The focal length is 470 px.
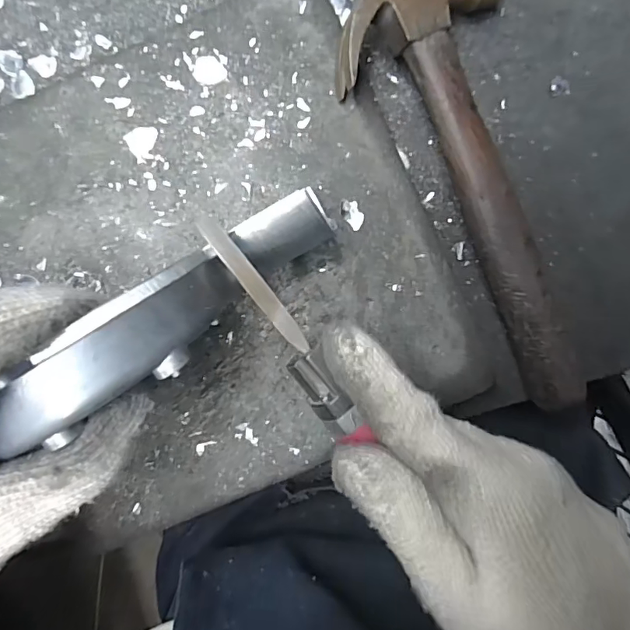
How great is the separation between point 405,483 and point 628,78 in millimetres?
311

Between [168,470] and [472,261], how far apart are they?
0.25 m

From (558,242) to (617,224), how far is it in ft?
0.14

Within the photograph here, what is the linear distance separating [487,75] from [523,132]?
46 millimetres

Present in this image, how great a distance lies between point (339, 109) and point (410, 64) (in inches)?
2.09

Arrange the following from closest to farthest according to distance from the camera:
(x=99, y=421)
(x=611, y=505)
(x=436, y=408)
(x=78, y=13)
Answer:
(x=99, y=421) < (x=436, y=408) < (x=78, y=13) < (x=611, y=505)

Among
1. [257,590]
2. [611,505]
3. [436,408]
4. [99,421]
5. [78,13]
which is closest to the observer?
[99,421]

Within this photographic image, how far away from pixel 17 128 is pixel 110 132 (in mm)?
64

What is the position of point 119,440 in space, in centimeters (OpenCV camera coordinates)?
(-7.3, 4.6, 18.0)

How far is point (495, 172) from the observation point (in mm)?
293

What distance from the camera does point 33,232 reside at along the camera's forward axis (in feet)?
0.99

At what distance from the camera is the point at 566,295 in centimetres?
33.5

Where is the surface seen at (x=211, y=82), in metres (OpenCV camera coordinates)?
(-0.067, -0.151, 0.289)

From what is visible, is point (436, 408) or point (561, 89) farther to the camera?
point (561, 89)

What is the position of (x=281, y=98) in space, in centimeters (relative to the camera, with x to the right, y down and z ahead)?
(-2.2, -13.9, 28.9)

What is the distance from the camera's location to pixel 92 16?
0.31 meters

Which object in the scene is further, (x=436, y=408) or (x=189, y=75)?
(x=189, y=75)

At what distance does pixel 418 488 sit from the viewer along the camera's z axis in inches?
7.89

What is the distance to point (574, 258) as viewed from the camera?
1.095ft

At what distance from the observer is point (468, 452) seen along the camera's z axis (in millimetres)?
197

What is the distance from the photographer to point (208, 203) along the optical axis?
0.30 m

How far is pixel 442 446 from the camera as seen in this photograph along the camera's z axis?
0.19 metres

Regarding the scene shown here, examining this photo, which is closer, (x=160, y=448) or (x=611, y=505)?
(x=160, y=448)
